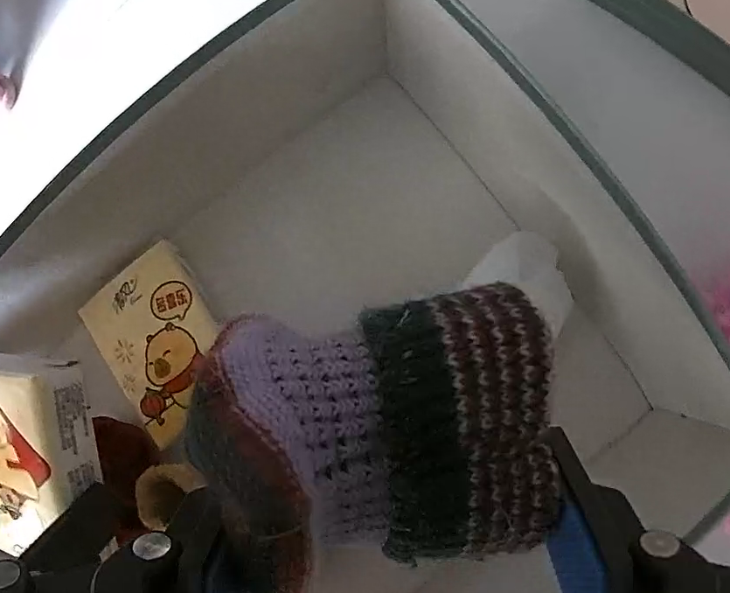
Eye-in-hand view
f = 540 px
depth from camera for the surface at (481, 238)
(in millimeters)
That's 229 millimeters.
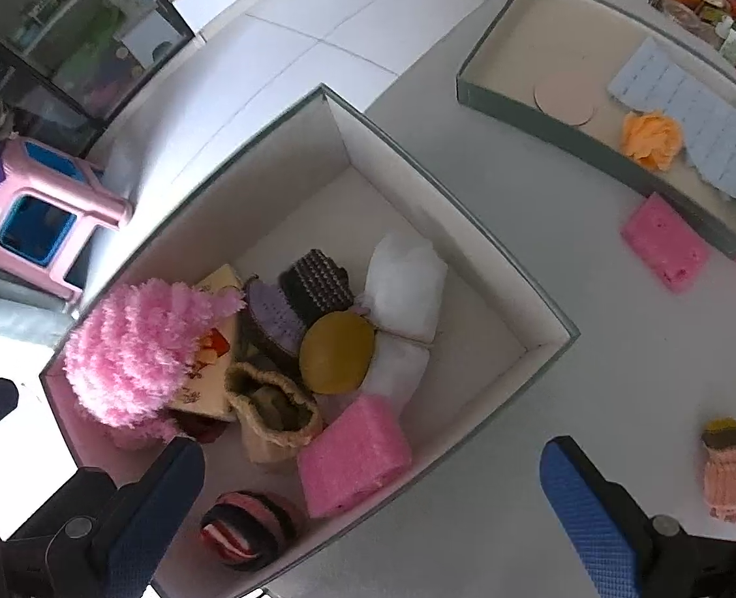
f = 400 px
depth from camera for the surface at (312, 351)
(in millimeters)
That's 234 millimeters.
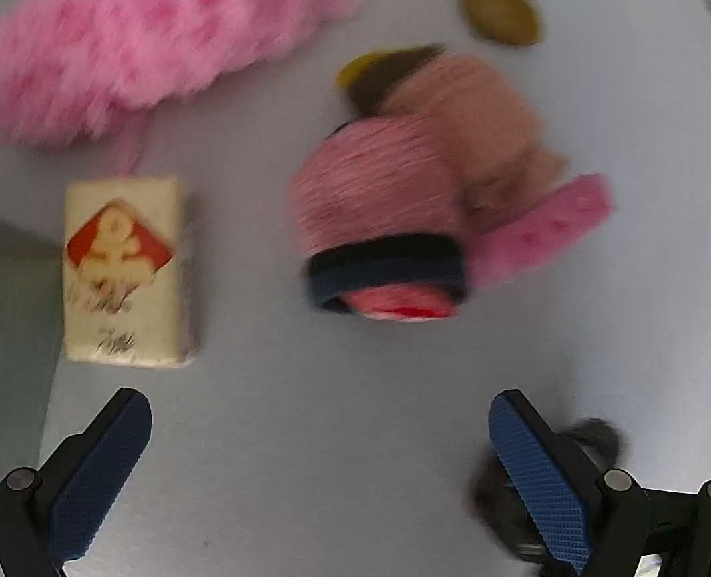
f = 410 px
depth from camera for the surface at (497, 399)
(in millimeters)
That's 106 millimeters.
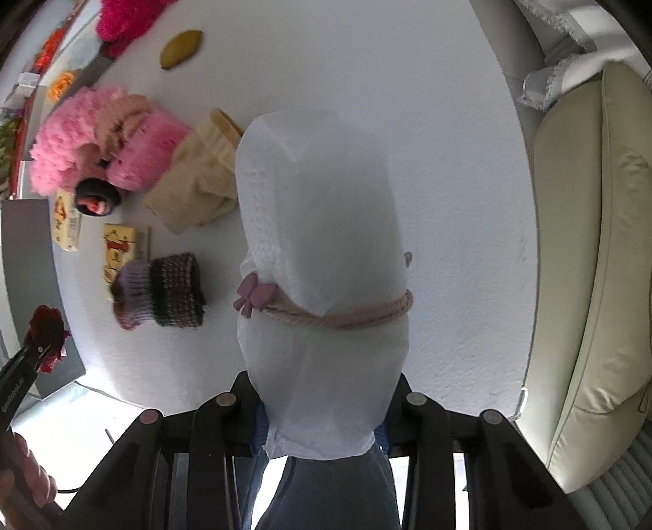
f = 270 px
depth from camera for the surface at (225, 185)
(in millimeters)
That's 149 millimeters.
